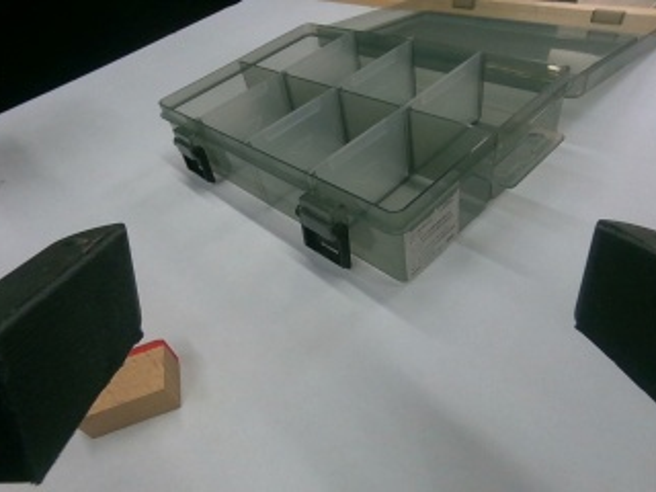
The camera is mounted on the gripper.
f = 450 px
The surface at (206,374) — depth, in inches? Number only. Answer: 6.9
What depth would a depth sensor at the camera report for the surface at (37,351), in inches? Number only. Answer: 2.4
Could you estimate how far the surface at (265,427) is from the camera, in inches? Number only. Answer: 6.1
Is the surface at (378,411) at less than 10 in from the camera? Yes or no? Answer: Yes
Depth estimate for the surface at (242,189), please. (Unit: inches) Number only. Answer: 10.2
The surface at (470,396) is how far from the camera, in inches? Number only. Answer: 5.9
